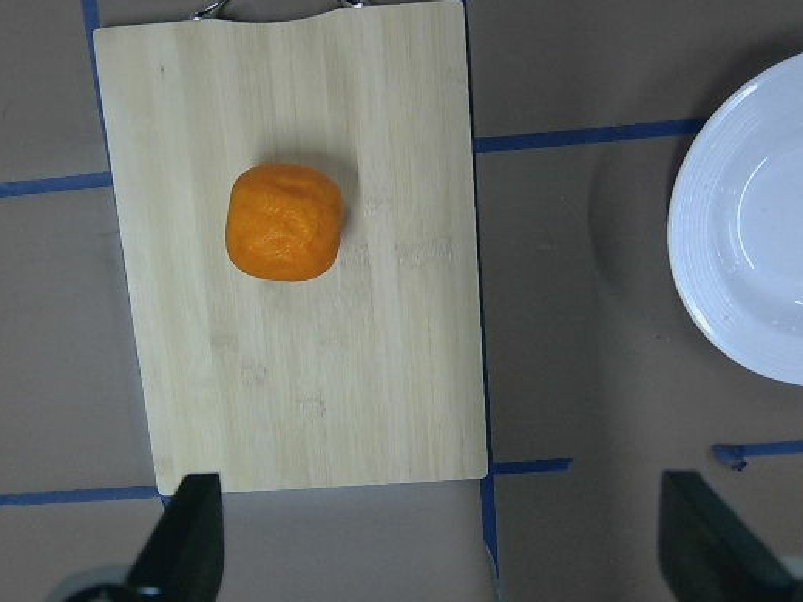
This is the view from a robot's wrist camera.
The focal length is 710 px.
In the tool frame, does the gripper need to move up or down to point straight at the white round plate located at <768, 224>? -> up
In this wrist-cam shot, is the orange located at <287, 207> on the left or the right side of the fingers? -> left
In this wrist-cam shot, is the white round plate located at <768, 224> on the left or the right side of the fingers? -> right
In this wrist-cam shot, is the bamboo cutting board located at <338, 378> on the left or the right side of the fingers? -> left
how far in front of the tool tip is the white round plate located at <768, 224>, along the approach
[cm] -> 32.0 cm
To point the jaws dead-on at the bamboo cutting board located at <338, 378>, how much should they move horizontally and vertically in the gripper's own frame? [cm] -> left 4.1 cm and down 8.0 cm
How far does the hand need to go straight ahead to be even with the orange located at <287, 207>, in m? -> 0.266 m
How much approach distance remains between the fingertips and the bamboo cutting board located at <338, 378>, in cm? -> 33.4 cm
